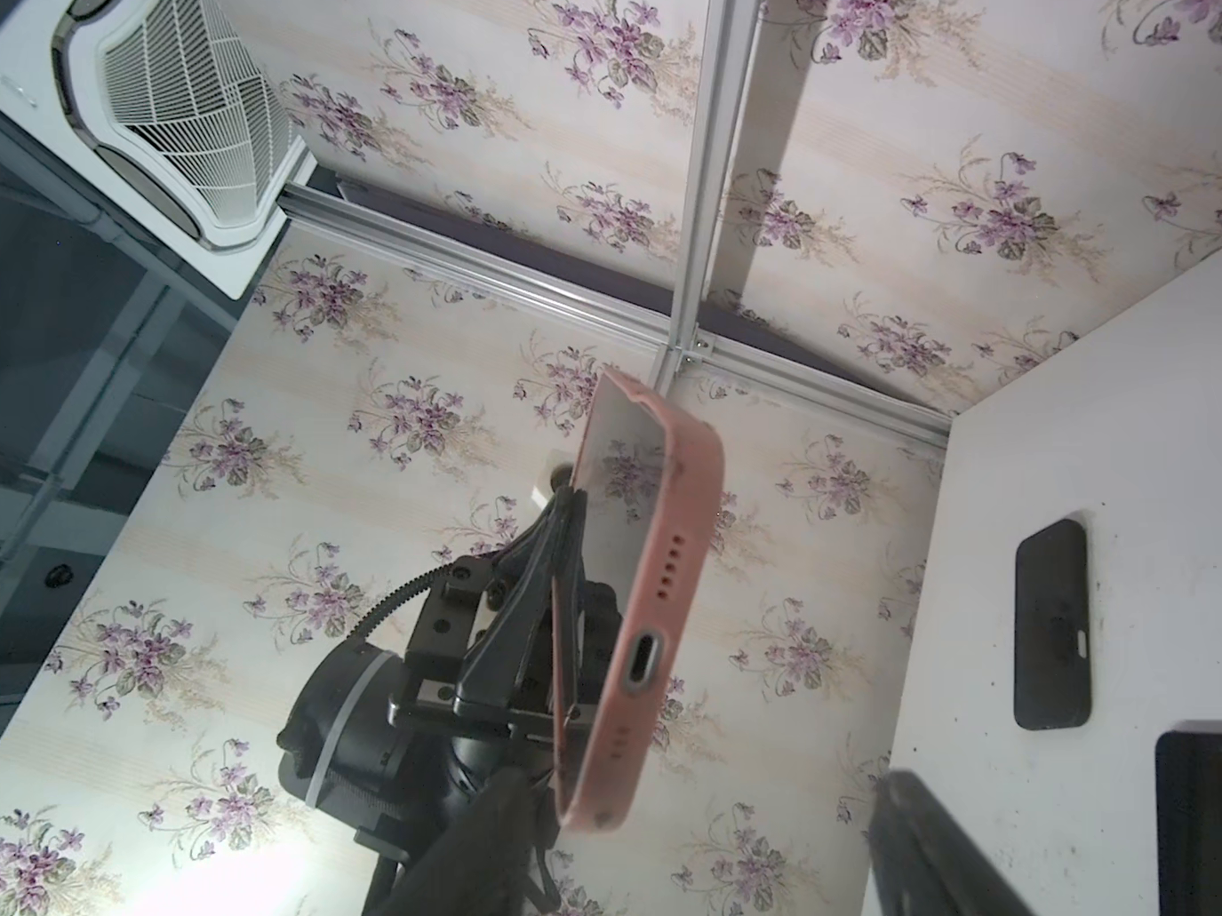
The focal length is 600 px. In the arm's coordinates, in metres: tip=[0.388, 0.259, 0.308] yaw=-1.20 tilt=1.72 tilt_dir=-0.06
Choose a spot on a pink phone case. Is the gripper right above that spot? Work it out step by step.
Pink phone case: pixel (591, 805)
Going straight down, the gripper lands: right of the picture
Gap right in the picture ≈ -0.011 m
Gap up in the picture ≈ 0.008 m
Picture right, in the arm's axes = (cos(yaw), sin(yaw)) = (cos(-1.20), sin(-1.20)) = (0.362, -0.932)
Picture up, in the arm's axes = (-sin(yaw), cos(yaw)) = (0.932, 0.362)
Move = gap right × picture right + gap up × picture up = -0.011 × (0.362, -0.932) + 0.008 × (0.932, 0.362) = (0.003, 0.013) m
New position = tip + move = (0.388, 0.259) + (0.003, 0.013) = (0.391, 0.272) m
Length of the move = √(0.003² + 0.013²) = 0.013 m
Lined up (within 0.02 m)? 0.013 < 0.02, so yes
